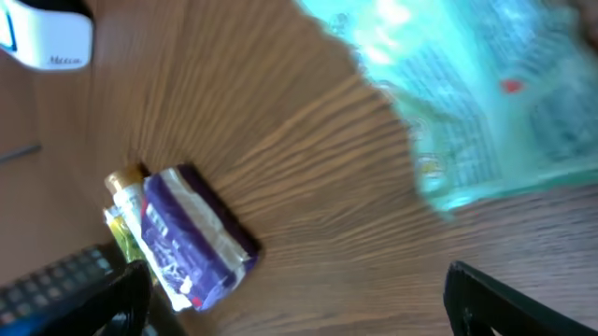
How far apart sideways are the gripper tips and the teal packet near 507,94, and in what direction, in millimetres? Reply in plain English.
I need to move sideways to line up with the teal packet near 507,94, and the move is 74 millimetres right.
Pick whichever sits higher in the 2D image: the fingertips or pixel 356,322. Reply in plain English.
In the 2D image, the fingertips appear higher than pixel 356,322.
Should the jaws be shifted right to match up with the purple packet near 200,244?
No.
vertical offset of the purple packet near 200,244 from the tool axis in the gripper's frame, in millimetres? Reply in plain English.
The up/down move of the end effector in its own frame that lines it up with the purple packet near 200,244 is 111 millimetres down.
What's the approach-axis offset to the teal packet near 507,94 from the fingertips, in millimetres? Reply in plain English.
In the gripper's forward direction, the gap from the tips to the teal packet near 507,94 measures 35 millimetres.
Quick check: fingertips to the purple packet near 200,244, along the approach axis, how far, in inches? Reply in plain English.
Along where the gripper points, the separation between its tips and the purple packet near 200,244 is 6.0 inches.
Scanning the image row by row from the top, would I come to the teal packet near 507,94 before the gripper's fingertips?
Yes.
